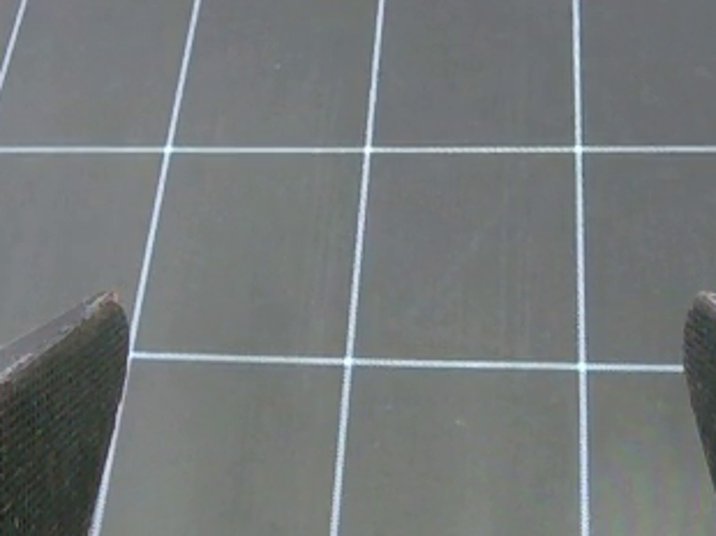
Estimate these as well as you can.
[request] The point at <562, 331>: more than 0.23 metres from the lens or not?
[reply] Yes
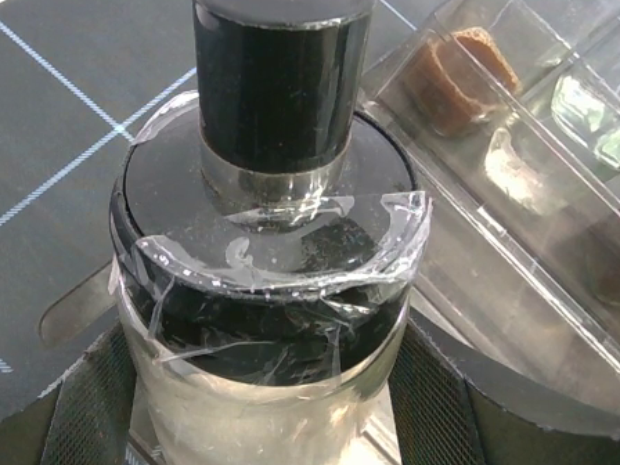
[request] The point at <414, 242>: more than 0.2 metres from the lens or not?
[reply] No
